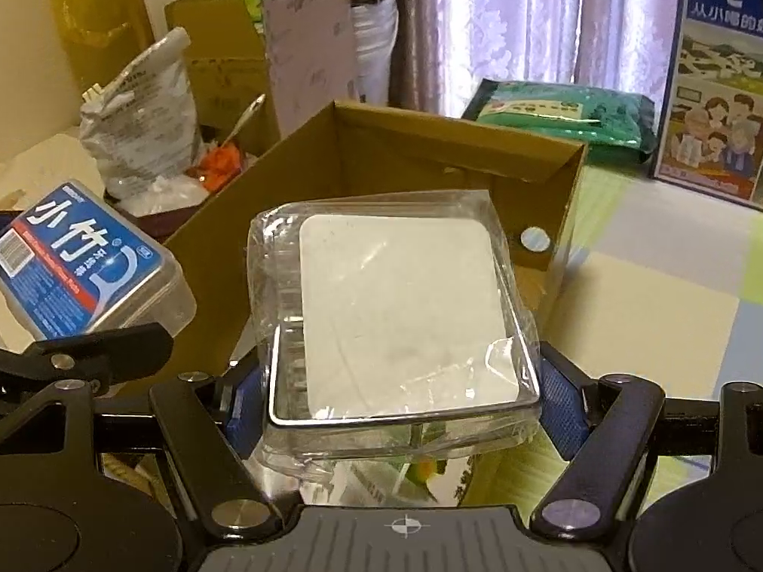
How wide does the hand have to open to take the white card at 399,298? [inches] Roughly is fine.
Maybe 2 in.

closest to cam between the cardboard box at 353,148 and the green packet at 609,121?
The cardboard box is in front.

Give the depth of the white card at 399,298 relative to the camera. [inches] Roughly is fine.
That's 5 in.

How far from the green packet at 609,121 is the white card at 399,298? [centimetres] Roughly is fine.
Roughly 52 cm.

